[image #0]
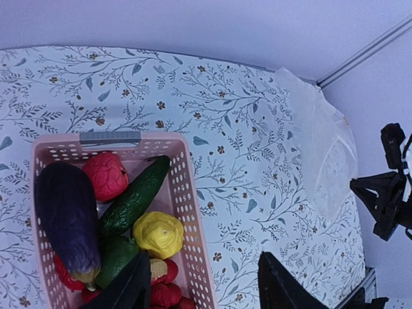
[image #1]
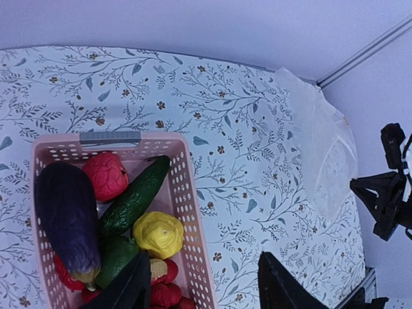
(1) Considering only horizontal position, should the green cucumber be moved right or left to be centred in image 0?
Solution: Right
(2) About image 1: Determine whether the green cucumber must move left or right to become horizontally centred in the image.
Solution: Right
